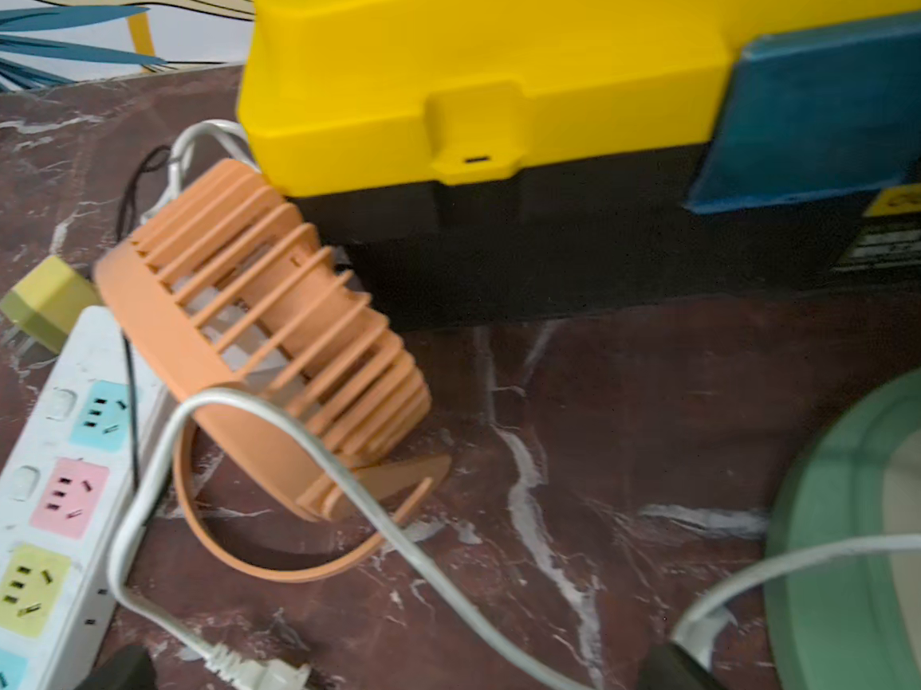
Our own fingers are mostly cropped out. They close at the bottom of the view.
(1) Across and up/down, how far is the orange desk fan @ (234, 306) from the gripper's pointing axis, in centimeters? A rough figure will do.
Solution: 5 centimeters left, 3 centimeters up
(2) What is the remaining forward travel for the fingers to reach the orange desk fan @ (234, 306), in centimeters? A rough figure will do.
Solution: 10 centimeters
